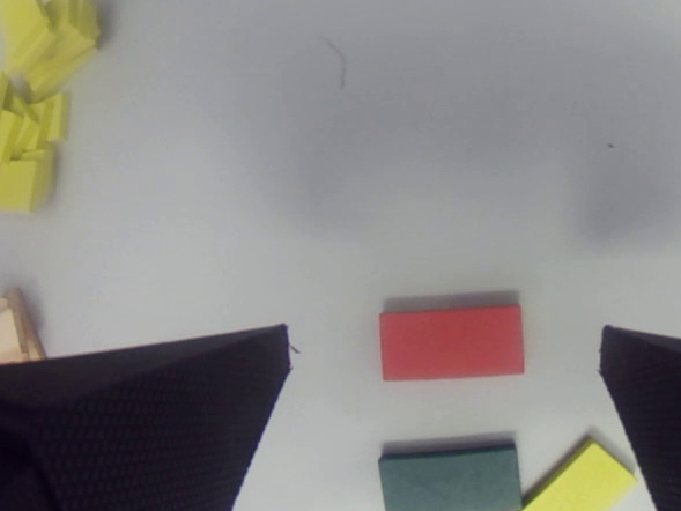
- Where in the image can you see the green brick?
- <451, 480>
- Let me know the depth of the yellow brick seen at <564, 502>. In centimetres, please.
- ~13.7 centimeters.
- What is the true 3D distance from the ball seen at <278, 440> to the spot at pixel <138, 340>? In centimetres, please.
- Ball not found.
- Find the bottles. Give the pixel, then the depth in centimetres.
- Not in the image.
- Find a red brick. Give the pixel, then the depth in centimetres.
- <451, 340>, 15.1 centimeters
